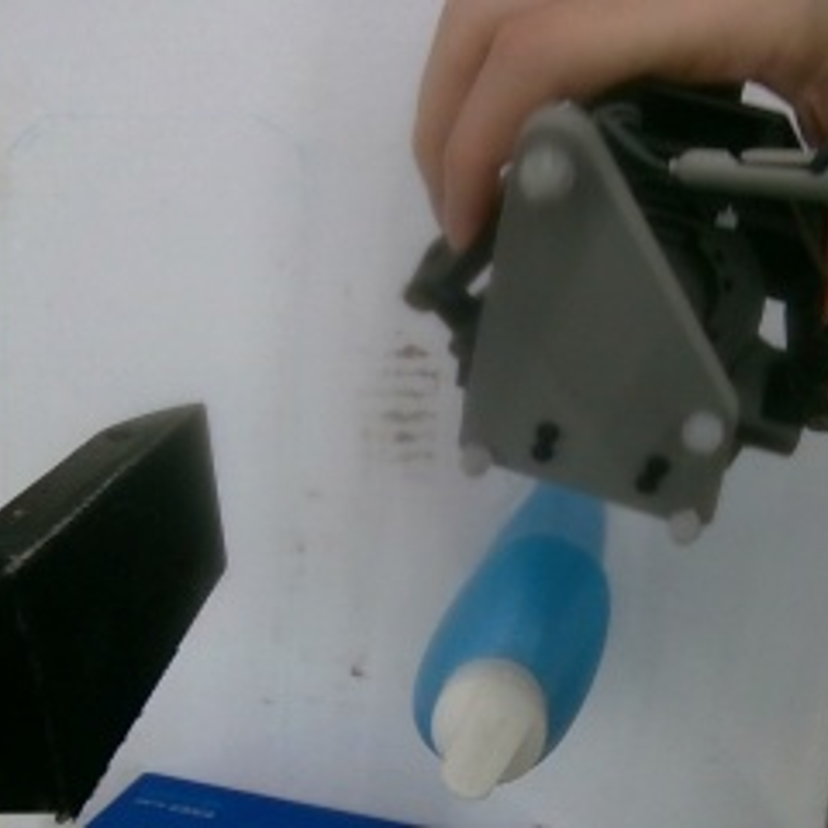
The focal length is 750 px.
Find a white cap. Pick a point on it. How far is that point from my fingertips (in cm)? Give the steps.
Where the fingertips would meet: at (537, 464), depth ≈ 11.4 cm
White cap: at (491, 719), depth ≈ 20.5 cm
Ahead = object depth − fingertip depth = 20.5 − 11.4 = 9.1 cm
Right of the fingertips ≈ -0.5 cm
Down from the fingertips ≈ 7.6 cm
Straight-line distance = √(ahead² + right² + down²) = √(9.1² + (-0.5)² + 7.6²) = 11.9 cm
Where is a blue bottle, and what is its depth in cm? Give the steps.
Location: (512, 664)
Opposite edges: (455, 605), (588, 684)
Span in pixels = √((588 − 455)² + (684 − 605)²) = 155 px
Real span ≈ 4.8 cm
Distance from the camera = focal length × real span / span in pixels = 750 × 4.8 / 155 = 23.2 cm
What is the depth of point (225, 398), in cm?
41.3
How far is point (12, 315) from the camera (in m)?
0.428
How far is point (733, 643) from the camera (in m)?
0.386
